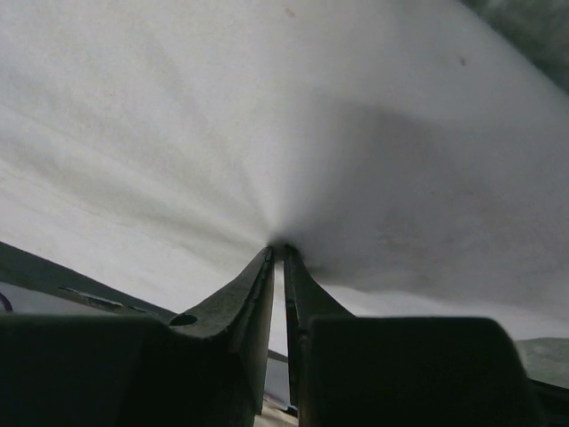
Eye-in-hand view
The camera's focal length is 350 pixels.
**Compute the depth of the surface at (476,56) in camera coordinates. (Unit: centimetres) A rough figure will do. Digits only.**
7

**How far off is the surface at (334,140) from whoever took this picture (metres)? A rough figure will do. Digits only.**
0.09

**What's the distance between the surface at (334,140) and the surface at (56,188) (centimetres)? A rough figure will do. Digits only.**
13

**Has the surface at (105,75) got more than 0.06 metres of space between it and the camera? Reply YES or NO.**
YES

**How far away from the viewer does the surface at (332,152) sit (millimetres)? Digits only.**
96

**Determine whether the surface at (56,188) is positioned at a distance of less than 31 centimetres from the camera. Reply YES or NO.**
YES

